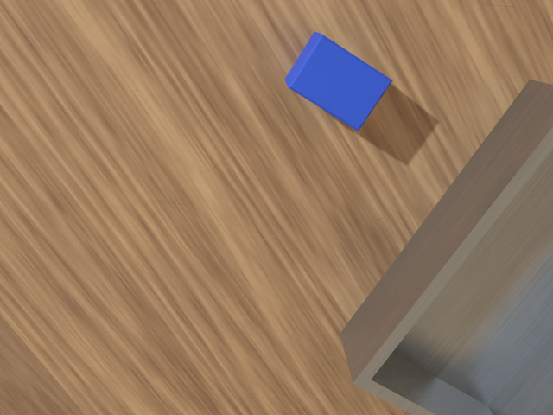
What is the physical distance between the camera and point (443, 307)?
0.329 metres

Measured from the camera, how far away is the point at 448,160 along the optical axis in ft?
1.000

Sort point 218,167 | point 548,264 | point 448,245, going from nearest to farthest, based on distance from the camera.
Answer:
point 448,245, point 218,167, point 548,264

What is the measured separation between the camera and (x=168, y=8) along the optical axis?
0.276 m

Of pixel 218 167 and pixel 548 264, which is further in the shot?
pixel 548 264

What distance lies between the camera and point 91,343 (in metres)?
0.333

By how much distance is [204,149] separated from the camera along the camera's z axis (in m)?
0.298

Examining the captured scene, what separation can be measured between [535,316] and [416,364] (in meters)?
0.072

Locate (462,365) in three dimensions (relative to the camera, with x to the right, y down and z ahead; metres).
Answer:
(0.108, 0.092, 0.342)

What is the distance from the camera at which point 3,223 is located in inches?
12.10

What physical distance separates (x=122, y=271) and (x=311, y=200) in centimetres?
11.2

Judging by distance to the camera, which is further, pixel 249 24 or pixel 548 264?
pixel 548 264

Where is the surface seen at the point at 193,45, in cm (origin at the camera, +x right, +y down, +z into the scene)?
(-4.0, -7.9, 28.2)

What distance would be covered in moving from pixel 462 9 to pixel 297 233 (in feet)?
0.453

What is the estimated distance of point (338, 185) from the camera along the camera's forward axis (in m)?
0.307

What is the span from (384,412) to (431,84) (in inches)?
7.75

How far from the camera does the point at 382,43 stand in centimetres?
28.5
